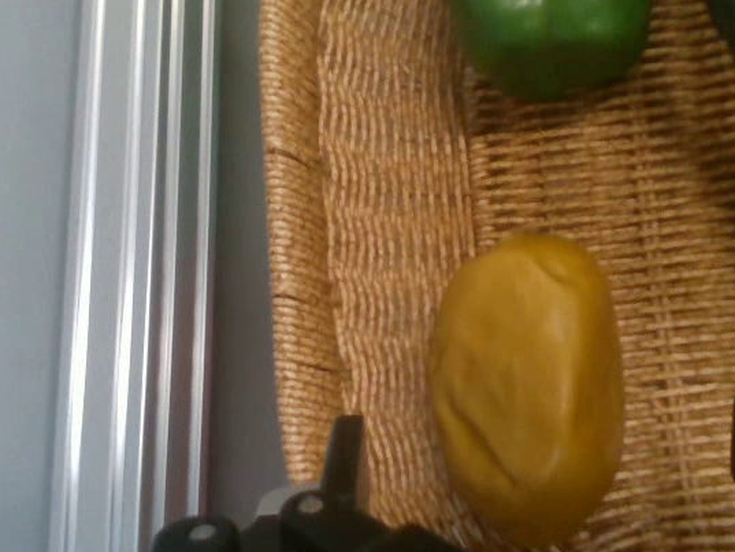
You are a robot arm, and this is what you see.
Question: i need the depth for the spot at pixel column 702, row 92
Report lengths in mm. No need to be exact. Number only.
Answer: 270

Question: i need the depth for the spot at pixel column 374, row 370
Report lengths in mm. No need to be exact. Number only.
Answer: 272

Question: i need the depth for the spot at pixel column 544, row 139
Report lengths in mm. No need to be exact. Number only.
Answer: 291

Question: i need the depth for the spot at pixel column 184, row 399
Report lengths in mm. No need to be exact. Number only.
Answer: 478

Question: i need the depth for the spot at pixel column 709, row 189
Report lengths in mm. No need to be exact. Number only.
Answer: 263

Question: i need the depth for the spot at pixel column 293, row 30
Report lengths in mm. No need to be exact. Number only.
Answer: 273

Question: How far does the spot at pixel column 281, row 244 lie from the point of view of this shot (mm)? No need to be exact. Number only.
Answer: 254

